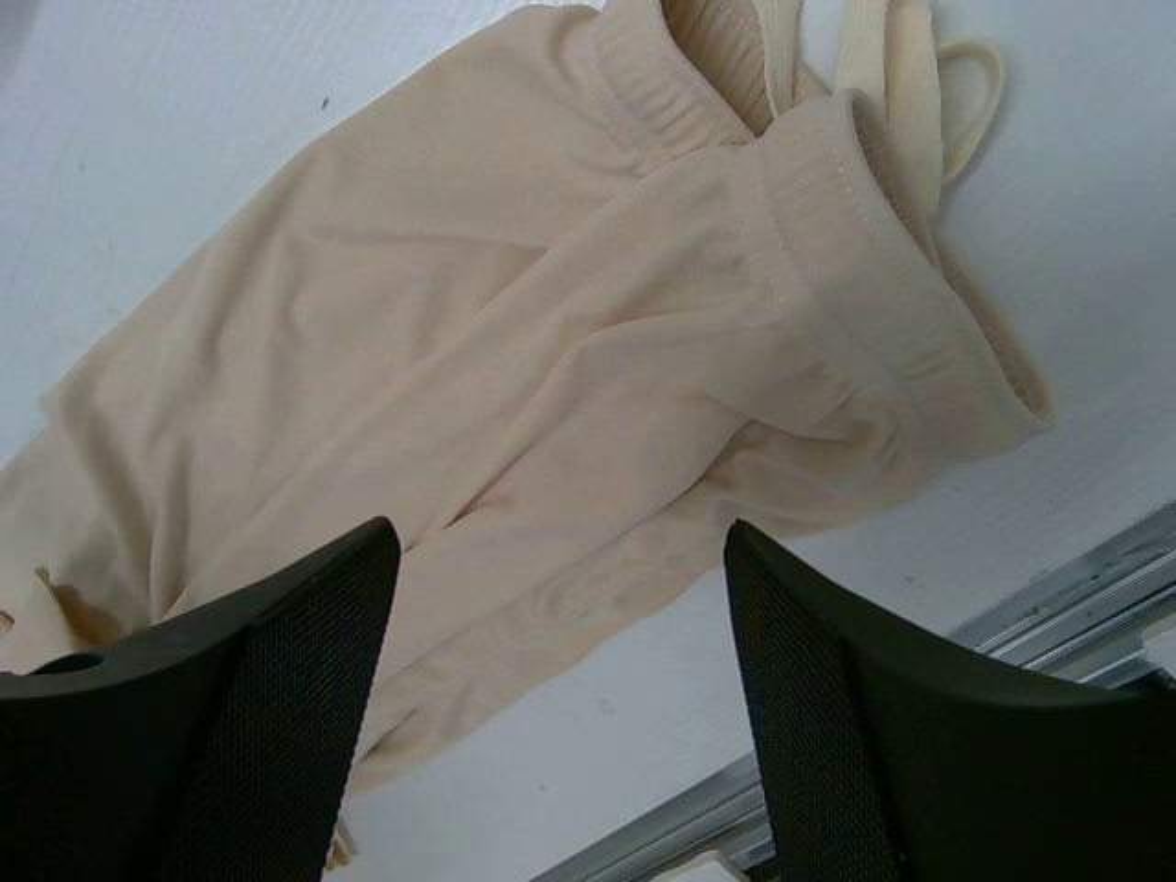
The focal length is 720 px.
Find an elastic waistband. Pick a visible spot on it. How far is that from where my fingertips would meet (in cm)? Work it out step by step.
Where the fingertips would meet: at (558, 532), depth: about 14.9 cm
Elastic waistband: at (882, 313), depth: about 18.0 cm
Ahead = object depth - fingertip depth = 18.0 - 14.9 = 3.1 cm
Right of the fingertips: about 8.0 cm
Down from the fingertips: about -5.1 cm
Distance = sqrt(ahead^2 + right^2 + down^2) = sqrt(3.1^2 + 8.0^2 + (-5.1)^2) = 10.0 cm
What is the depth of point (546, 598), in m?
0.30
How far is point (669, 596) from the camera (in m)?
0.29
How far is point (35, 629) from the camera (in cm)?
41.4
